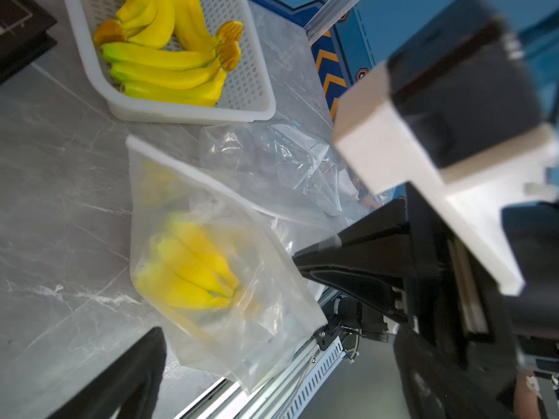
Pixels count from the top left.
1. If the goal is to move the gripper away from the white basket at (246, 102), is the correct sideways direction left or right?
Right
2. Is moving the gripper left a move toward the banana at (124, 72)?
Yes
3. The white basket at (246, 102) is the goal; which way does the banana at (124, 72) move relative to the camera: farther or closer?
Farther
